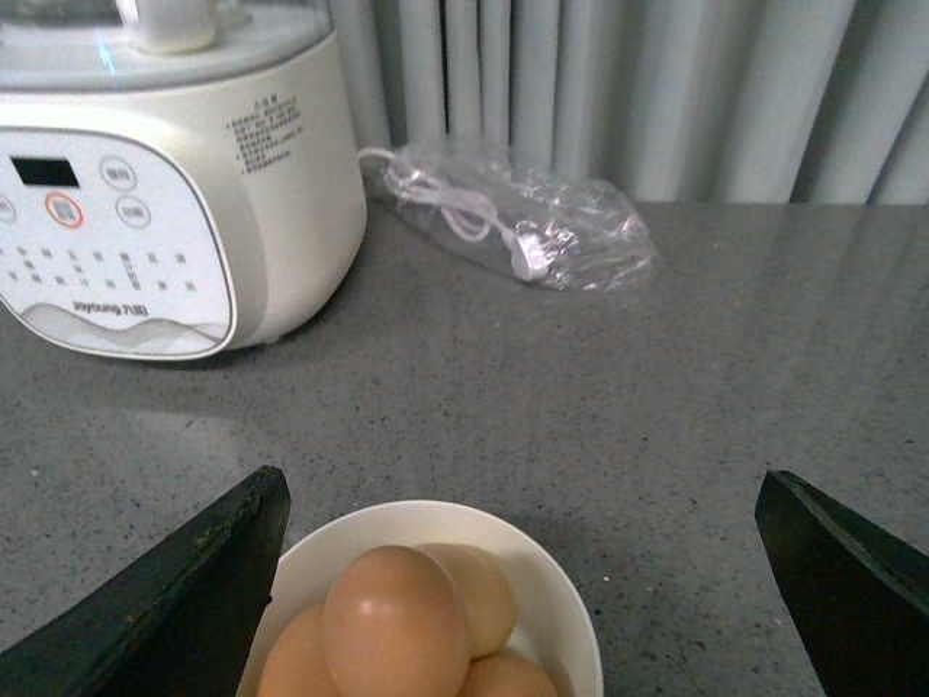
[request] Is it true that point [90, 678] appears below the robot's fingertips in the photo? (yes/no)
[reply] Yes.
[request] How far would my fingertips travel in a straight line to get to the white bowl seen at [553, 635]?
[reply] From the fingertips, the distance to the white bowl comes to 12.0 cm.
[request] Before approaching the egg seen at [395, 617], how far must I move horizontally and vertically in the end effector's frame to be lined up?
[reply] The sideways and vertical offset from the gripper's axis to the egg seen at [395, 617] is 2.7 cm left and 6.6 cm down.
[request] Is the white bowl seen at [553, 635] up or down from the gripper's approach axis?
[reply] To aim directly at the white bowl seen at [553, 635], the end effector must shift, in its own frame, down.
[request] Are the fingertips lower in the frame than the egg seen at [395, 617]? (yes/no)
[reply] No.
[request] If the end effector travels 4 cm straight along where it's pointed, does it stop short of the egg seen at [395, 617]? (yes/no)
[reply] no
